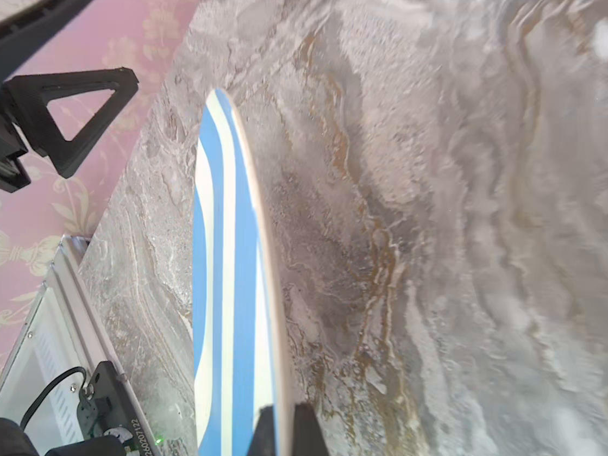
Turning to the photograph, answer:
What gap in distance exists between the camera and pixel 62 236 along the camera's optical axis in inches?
19.86

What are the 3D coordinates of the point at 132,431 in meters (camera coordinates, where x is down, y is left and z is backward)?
(0.173, 0.157, -0.331)

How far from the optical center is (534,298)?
18.7 centimetres

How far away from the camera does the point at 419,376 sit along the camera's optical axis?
21.0cm

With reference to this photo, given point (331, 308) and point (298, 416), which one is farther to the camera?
point (331, 308)

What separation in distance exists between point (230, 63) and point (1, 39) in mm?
237

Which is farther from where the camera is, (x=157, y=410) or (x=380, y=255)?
(x=157, y=410)

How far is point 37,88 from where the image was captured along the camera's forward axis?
23.0cm

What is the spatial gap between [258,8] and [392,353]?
30.5 cm

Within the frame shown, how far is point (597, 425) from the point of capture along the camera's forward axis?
0.167 meters

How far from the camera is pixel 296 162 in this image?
285 millimetres

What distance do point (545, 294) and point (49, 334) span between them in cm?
54.5

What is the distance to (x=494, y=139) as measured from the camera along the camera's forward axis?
0.209m

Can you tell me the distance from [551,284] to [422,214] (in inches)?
2.77

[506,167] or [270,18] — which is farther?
[270,18]

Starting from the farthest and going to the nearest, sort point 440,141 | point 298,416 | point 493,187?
point 440,141 → point 493,187 → point 298,416

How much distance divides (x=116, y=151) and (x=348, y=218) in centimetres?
39.3

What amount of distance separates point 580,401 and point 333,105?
0.700ft

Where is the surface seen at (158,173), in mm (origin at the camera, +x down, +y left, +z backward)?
(-57, 160, -392)

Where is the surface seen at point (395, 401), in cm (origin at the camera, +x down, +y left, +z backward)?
(9.2, -5.1, -21.4)

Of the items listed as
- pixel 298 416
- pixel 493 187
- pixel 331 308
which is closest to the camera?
pixel 298 416

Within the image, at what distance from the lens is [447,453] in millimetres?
195

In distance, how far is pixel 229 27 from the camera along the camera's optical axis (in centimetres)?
36.3
